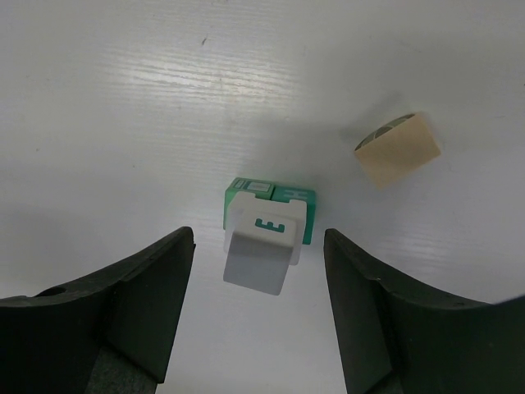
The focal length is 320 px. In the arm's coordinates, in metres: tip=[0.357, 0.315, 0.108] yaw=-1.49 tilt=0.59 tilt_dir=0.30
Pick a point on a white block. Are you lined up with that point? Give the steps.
White block: at (263, 237)
Where the gripper would land: (260, 229)
Offset right in the image ~ 0.003 m
Offset up in the image ~ -0.001 m
Image right, in the arm's axes = (cos(yaw), sin(yaw)) = (cos(-1.49), sin(-1.49)) = (0.081, -0.997)
Image up, in the arm's axes = (-sin(yaw), cos(yaw)) = (0.997, 0.081)
Move = offset right * image right + offset up * image up = 0.003 * (0.081, -0.997) + (-0.001) * (0.997, 0.081) = (-0.001, -0.003) m
Target = tip + move = (0.357, 0.315) + (-0.001, -0.003) = (0.356, 0.312) m
Distance to move = sqrt((-0.001)**2 + (-0.003)**2) = 0.003 m
Lined up (within 0.02 m)? 0.003 < 0.02, so yes
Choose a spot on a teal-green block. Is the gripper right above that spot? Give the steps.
Teal-green block: at (283, 193)
Where the gripper would land: (260, 229)
Offset right in the image ~ 0.004 m
Offset up in the image ~ -0.001 m
Image right, in the arm's axes = (cos(yaw), sin(yaw)) = (cos(-1.49), sin(-1.49)) = (0.081, -0.997)
Image up, in the arm's axes = (-sin(yaw), cos(yaw)) = (0.997, 0.081)
Move = offset right * image right + offset up * image up = 0.004 * (0.081, -0.997) + (-0.001) * (0.997, 0.081) = (-0.001, -0.004) m
Target = tip + move = (0.357, 0.315) + (-0.001, -0.004) = (0.356, 0.311) m
Distance to move = sqrt((-0.001)**2 + (-0.004)**2) = 0.004 m
Lined up (within 0.02 m)? 0.004 < 0.02, so yes
